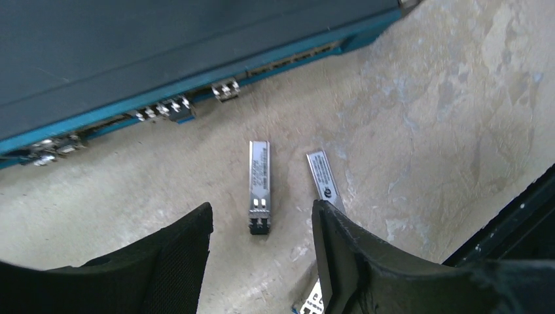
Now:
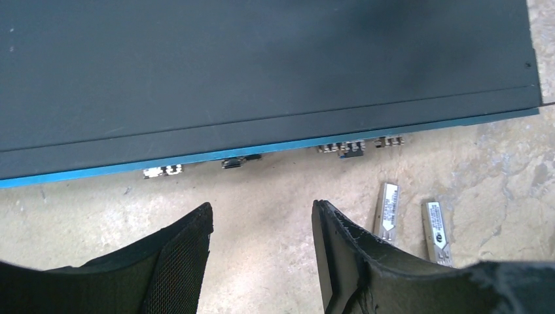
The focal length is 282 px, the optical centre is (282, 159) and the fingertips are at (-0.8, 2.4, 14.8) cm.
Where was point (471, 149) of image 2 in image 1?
[355, 81]
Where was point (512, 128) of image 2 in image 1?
[400, 46]
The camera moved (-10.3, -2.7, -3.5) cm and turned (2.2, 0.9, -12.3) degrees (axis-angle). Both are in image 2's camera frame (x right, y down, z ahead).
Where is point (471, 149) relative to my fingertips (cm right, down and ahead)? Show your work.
In image 1: (355, 81)
Lens distortion: small
With the camera's turn undone = (355, 81) rotated by (-2.2, -0.9, 12.3) degrees = (363, 109)
Disparity in x = 363 - 471 = -108 px
Pixels from centre = 363 - 282 = 81 px
Depth = (focal length · move right - pixels from centre · move ahead) / disparity = (282 · (-10.3) - 81 · (-3.5)) / (-108) = (-2904.6 - (-283.5)) / (-108) = -2621.1 / (-108) = 24.3 cm
Right of the camera ≈ 16.5 cm
Down from the camera ≈ -0.9 cm
From the fingertips = (right, down, depth) - fingertips = (16.5, -0.9, 24.3) - (-0.8, 2.4, 14.8) = (17.3, -3.3, 9.5) cm
Between the fingers? no
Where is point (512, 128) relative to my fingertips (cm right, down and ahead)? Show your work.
In image 1: (400, 46)
Lens distortion: small
With the camera's turn undone = (400, 46) rotated by (-2.2, -0.9, 12.3) degrees = (413, 86)
Disparity in x = 413 - 512 = -99 px
Pixels from centre = 413 - 282 = 131 px
Depth = (focal length · move right - pixels from centre · move ahead) / disparity = (282 · (-10.3) - 131 · (-3.5)) / (-99) = (-2904.6 - (-458.5)) / (-99) = -2446.1 / (-99) = 24.7 cm
Right of the camera ≈ 20.5 cm
Down from the camera ≈ -2.7 cm
From the fingertips = (right, down, depth) - fingertips = (20.5, -2.7, 24.7) - (-0.8, 2.4, 14.8) = (21.3, -5.1, 9.9) cm
Between the fingers? no
